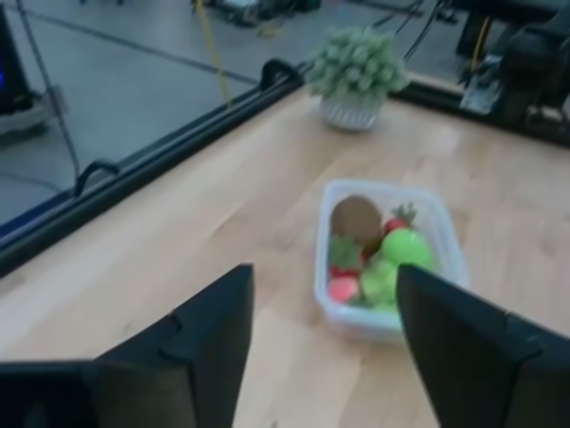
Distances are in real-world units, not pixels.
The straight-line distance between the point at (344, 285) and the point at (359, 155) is 0.276 m.
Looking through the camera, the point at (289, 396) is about 0.272 m away.
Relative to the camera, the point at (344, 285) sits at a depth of 0.316 m.
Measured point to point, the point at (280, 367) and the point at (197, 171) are 0.279 m apart.
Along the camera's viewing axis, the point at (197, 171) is 0.484 m out.
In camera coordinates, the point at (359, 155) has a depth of 0.546 m.
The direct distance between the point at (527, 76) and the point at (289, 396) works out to 0.628 m.
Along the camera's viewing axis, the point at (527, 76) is 0.612 m out.
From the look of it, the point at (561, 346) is 0.060 m from the camera.
